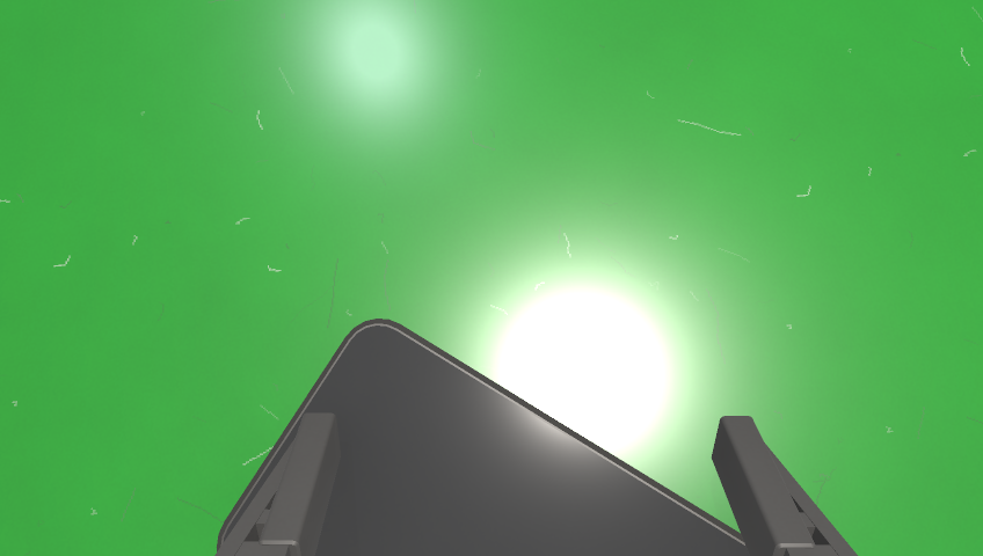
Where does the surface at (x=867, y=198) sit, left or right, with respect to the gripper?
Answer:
Right.
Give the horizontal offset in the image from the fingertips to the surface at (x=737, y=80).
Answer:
Right: 0.061 metres.
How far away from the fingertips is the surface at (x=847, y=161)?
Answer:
0.117 metres.
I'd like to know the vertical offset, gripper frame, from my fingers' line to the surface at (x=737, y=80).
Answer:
Up: 0.064 metres.
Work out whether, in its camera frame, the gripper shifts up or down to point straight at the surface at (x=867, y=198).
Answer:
Up.
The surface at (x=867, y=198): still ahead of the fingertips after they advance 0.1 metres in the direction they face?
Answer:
No.
